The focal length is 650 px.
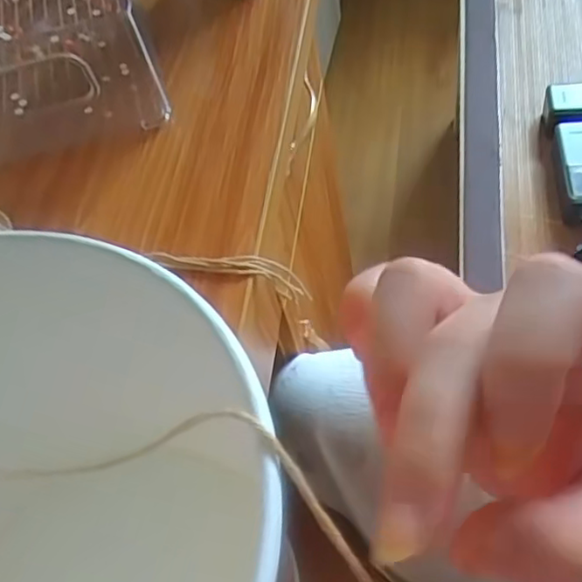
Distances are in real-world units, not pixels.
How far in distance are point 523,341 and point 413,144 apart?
163.7 centimetres

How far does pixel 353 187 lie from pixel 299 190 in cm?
98.5

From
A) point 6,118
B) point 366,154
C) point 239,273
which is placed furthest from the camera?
point 366,154

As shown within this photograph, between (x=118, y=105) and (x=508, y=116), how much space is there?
60.6 centimetres

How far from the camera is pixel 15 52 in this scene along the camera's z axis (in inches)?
18.69

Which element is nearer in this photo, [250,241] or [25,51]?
[250,241]

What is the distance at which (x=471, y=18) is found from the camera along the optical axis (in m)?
0.966

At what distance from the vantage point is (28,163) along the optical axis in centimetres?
41.2

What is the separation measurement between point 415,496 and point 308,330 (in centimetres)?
50.6

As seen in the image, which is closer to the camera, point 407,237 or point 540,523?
point 540,523

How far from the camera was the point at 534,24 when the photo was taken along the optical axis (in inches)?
35.42

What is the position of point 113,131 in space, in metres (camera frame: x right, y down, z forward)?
(-0.103, -0.096, 0.409)

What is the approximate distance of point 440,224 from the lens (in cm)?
128.6

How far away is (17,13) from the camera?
49.8 cm

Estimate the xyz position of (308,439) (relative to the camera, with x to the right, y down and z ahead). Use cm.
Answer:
(1.8, 12.0, 52.9)

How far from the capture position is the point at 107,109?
42.1 cm

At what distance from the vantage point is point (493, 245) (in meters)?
1.125

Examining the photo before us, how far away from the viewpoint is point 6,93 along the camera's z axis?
443 millimetres

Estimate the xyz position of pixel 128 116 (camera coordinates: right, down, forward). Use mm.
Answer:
(-95, -106, 414)

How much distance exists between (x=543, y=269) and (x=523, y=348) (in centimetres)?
1.9

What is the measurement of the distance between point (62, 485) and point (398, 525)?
0.132 meters

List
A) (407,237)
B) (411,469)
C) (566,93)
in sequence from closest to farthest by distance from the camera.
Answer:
1. (411,469)
2. (566,93)
3. (407,237)

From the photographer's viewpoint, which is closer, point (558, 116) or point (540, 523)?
point (540, 523)
